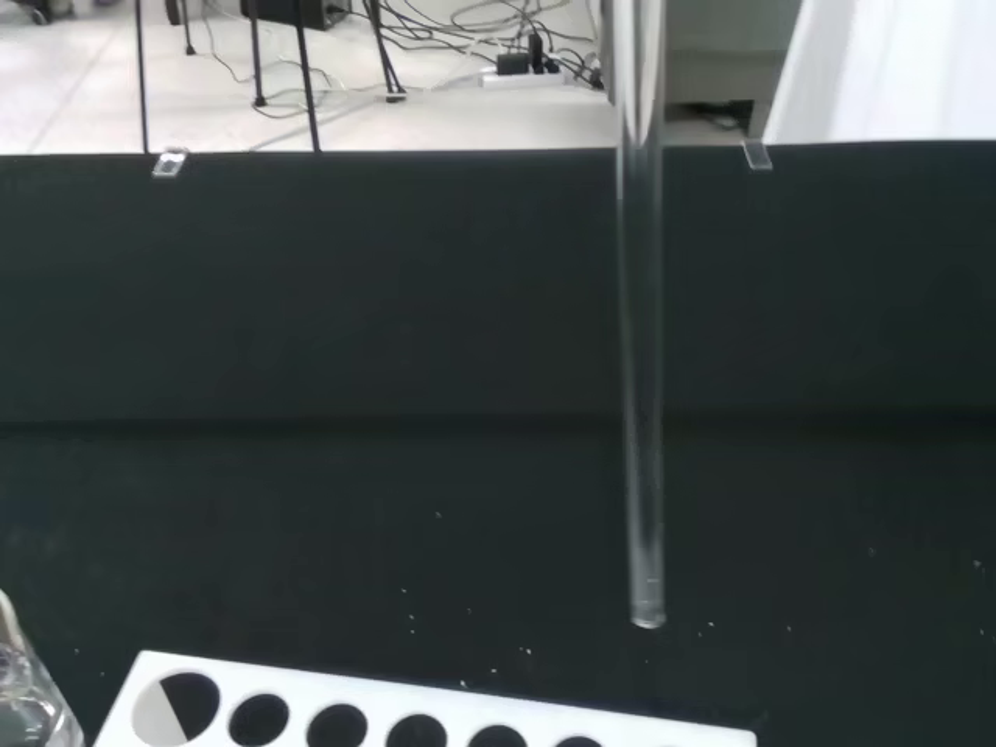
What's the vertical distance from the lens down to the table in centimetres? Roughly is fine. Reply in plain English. The lens's height over the table is 41 centimeters.
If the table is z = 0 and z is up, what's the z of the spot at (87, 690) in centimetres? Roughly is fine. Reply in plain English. Measured up from the table, the spot at (87, 690) is at 0 centimeters.
